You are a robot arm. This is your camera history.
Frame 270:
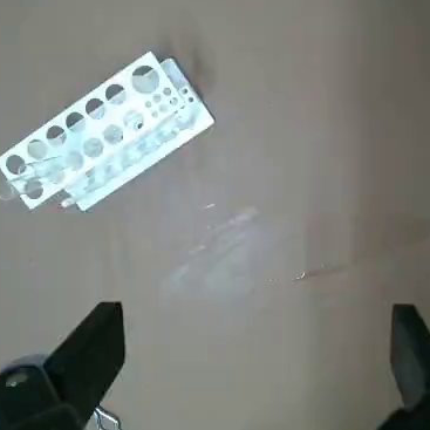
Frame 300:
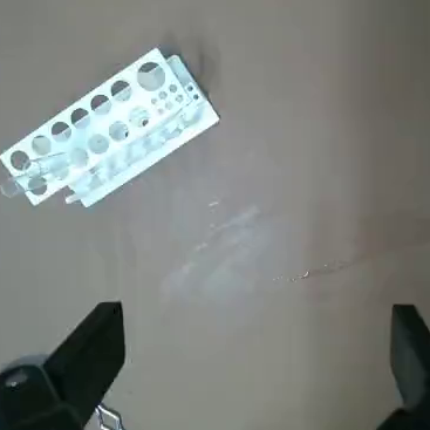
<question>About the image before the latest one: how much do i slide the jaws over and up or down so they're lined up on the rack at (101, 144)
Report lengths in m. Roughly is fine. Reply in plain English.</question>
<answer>Move 0.20 m to the left and 0.03 m up to align with the rack at (101, 144).</answer>
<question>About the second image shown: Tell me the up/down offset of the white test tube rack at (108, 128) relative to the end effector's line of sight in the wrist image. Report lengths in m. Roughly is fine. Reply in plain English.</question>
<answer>0.05 m up.</answer>
